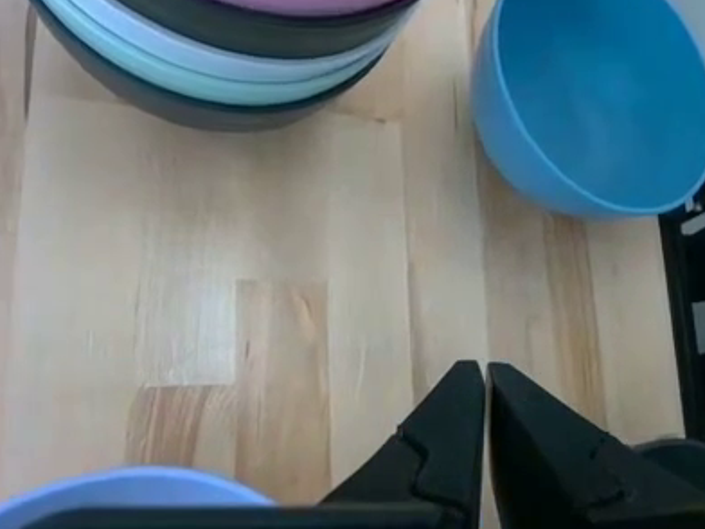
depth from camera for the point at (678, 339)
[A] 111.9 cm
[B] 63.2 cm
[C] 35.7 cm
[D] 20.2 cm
[C]
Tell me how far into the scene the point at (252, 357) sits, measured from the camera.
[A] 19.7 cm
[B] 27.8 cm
[B]
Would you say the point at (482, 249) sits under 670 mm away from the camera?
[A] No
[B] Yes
[B]
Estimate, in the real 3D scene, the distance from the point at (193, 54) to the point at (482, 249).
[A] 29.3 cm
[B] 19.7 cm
[B]
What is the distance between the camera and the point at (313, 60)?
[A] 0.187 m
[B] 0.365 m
[A]
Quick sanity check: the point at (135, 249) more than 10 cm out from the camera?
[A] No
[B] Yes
[B]
